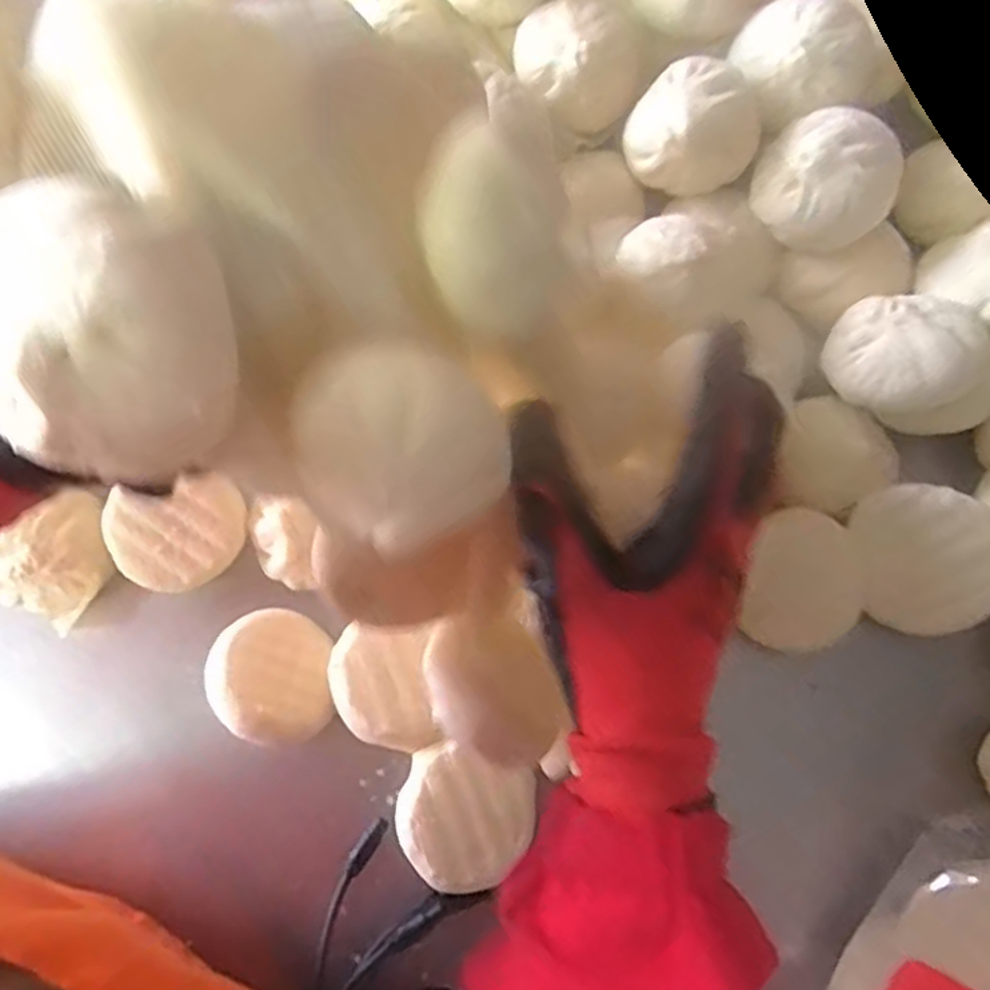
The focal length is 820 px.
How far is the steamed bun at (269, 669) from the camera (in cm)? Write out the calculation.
Edges: (269, 608), (269, 746)
Real size: about 7.9 cm
Apparent size = 746 - 608 = 138 px
Distance = focal length * real size / apparent size = 820 * 7.9 / 138 = 46.9 cm
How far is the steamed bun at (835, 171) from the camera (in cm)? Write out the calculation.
Edges: (751, 180), (901, 180)
Real size: about 9.0 cm
Apparent size = 901 - 751 = 150 px
Distance = focal length * real size / apparent size = 820 * 9.0 / 150 = 49.2 cm
